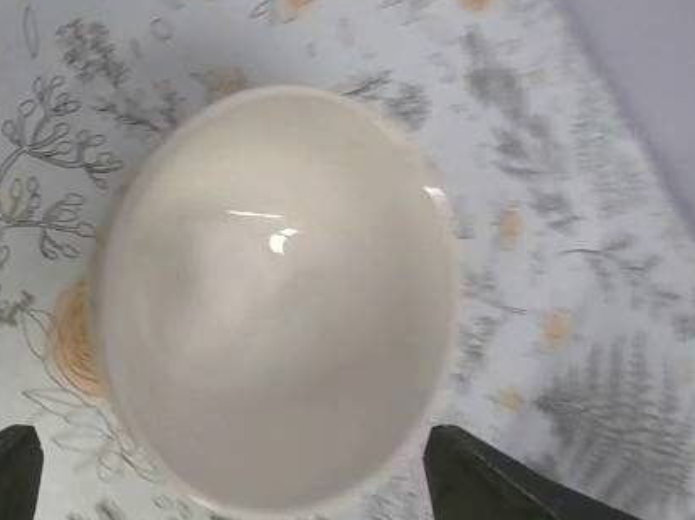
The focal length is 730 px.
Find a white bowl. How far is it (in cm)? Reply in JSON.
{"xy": [276, 286], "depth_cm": 24.6}
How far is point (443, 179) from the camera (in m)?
0.296
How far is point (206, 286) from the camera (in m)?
0.243
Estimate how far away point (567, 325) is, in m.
0.346
